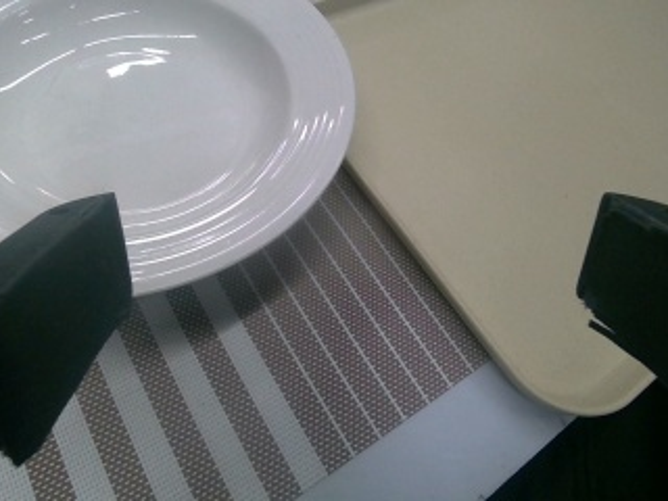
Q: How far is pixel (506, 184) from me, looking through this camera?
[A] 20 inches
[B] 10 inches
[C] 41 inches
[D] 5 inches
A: B
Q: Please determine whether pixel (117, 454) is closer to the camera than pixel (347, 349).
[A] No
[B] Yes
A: B
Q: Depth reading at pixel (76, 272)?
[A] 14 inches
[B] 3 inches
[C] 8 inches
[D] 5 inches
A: B
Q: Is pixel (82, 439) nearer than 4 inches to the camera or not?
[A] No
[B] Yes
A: A
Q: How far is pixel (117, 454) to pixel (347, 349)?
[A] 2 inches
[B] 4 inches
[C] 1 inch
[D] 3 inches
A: B
